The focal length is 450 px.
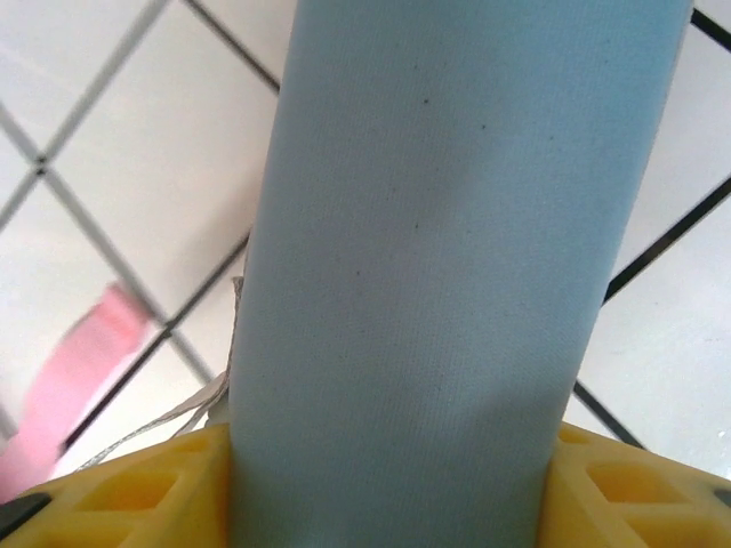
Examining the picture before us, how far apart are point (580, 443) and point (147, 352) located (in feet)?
0.548

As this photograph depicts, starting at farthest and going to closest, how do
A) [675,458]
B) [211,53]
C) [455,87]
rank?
[211,53]
[675,458]
[455,87]

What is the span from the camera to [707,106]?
12.9 cm

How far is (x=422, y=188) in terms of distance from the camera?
6.4cm

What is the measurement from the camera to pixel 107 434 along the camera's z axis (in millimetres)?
191

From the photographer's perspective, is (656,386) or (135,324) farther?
(135,324)

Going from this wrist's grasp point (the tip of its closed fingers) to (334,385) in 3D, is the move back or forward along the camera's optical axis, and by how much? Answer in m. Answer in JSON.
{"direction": "back", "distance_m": 0.023}

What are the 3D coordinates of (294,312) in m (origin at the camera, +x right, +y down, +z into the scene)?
(-0.011, 0.005, 0.071)

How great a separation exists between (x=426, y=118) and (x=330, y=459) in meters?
0.054

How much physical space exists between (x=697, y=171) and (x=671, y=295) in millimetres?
37

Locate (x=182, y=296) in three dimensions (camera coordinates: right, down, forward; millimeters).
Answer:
(-74, 7, 181)

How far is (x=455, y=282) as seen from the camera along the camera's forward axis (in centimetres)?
6.5

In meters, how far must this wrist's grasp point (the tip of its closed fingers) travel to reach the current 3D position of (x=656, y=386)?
0.094

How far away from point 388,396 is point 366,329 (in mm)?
11

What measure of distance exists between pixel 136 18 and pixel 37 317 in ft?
0.455

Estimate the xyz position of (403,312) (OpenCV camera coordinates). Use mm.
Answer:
(6, 5, 66)

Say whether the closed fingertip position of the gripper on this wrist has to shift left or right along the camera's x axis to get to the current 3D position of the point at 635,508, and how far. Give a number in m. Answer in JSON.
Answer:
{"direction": "right", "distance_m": 0.034}

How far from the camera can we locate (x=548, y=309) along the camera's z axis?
0.215 feet

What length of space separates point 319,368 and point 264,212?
2.7cm

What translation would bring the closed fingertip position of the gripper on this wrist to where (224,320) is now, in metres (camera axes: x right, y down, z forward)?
(-0.057, -0.018, 0.082)

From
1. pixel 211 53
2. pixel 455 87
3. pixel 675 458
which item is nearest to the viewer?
pixel 455 87

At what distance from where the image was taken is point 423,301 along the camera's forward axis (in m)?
0.066

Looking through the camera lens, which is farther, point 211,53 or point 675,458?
point 211,53

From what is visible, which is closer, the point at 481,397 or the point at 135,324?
the point at 481,397

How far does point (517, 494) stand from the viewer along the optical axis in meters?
0.071

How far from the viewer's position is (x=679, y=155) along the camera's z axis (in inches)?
5.17

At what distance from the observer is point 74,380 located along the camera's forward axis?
197mm
